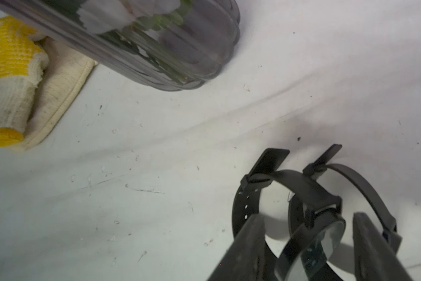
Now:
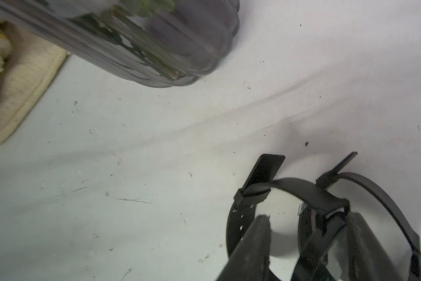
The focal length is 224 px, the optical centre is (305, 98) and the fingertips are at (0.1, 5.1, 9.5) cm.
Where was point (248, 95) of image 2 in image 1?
[248, 97]
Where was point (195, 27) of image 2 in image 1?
[200, 38]
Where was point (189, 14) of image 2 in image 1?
[195, 27]
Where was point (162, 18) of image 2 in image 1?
[172, 32]
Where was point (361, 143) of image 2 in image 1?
[347, 138]
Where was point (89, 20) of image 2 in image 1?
[113, 34]
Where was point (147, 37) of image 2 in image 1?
[160, 48]
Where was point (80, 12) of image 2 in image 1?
[106, 29]
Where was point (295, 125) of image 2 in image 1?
[289, 122]
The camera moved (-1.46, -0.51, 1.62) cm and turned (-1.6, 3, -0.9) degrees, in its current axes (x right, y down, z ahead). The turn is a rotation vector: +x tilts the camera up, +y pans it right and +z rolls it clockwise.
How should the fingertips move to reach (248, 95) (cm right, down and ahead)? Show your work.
Same point in image 1: (248, 97)
Lens distortion: small
With the camera's turn undone = (248, 97) rotated by (1.6, -3, 0.9) degrees = (235, 90)
Parallax in x = 235 - 248 = -13 px
Pixels from centre = 235 - 305 = -70 px
Depth = (focal length * move right - pixels from centre * move ahead) / parallax = (224 * (-1.46) - (-70) * 1.62) / (-13) = (-327.04 - (-113.4)) / (-13) = -213.64 / (-13) = 16.4 cm
Right of the camera = (x - centre x) * depth / focal length = (248 - 305) * 16.4 / 224 = -4.2 cm
Down from the camera = (y - centre y) * depth / focal length = (95 - 98) * 16.4 / 224 = -0.2 cm
From the fingertips = (right, down, depth) - fingertips = (-4.2, -0.2, 16.4) - (0.1, 5.1, 9.5) = (-4.3, -5.3, 6.9) cm
Between the fingers? no
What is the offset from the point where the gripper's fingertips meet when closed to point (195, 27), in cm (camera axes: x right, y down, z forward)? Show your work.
Same point in image 1: (200, 38)
Lens distortion: small
With the camera's turn undone = (200, 38) rotated by (1.6, -3, 0.9) degrees = (185, 28)
Parallax in x = 185 - 195 = -10 px
Pixels from centre = 185 - 305 = -120 px
Depth = (focal length * move right - pixels from centre * move ahead) / parallax = (224 * (-1.46) - (-120) * 1.62) / (-10) = (-327.04 - (-194.4)) / (-10) = -132.64 / (-10) = 13.3 cm
Right of the camera ≈ -6.6 cm
Down from the camera ≈ -4.0 cm
From the fingertips = (right, down, depth) - fingertips = (-6.6, -4.0, 13.3) - (0.1, 5.1, 9.5) = (-6.7, -9.1, 3.8) cm
Between the fingers? no
